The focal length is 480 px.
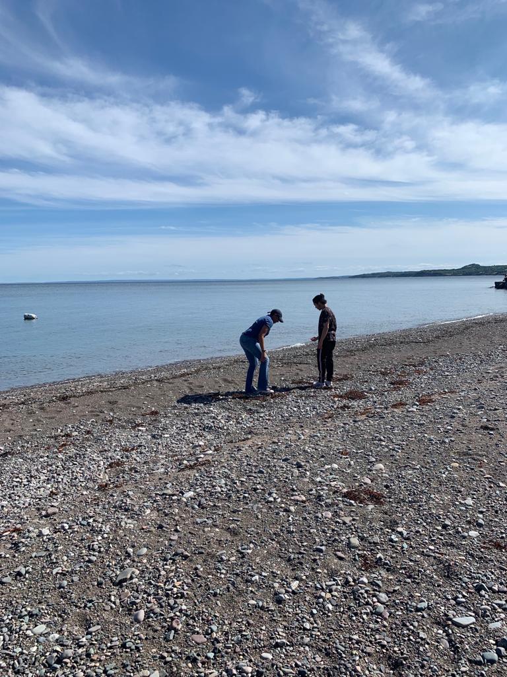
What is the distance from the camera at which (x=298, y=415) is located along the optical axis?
42.2 ft

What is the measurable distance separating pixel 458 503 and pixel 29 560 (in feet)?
19.8

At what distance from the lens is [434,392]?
1461 centimetres

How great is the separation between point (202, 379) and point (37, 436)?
705cm

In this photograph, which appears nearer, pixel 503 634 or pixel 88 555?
pixel 503 634

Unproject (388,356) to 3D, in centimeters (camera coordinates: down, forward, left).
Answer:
(87, 2283, -645)

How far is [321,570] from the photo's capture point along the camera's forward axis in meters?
5.73

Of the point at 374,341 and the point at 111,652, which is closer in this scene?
the point at 111,652

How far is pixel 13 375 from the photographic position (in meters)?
25.0

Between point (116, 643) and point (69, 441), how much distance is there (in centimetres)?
776

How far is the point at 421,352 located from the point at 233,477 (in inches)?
693

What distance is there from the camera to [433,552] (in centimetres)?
595

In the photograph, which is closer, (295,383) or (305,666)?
(305,666)

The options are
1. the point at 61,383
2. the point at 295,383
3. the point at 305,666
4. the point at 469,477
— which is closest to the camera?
the point at 305,666

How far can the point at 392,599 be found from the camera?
5156 millimetres

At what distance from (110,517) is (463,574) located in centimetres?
491

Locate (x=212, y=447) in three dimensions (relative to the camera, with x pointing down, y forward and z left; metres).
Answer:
(2.41, 10.59, 0.91)

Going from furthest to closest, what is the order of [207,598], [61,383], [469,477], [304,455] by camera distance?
[61,383] → [304,455] → [469,477] → [207,598]

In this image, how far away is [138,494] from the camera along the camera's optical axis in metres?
8.09

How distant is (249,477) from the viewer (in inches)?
333

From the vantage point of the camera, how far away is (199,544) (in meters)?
6.39

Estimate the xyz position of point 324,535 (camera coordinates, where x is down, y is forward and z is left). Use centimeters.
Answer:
(266, 648, -96)

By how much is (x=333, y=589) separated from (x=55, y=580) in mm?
3313
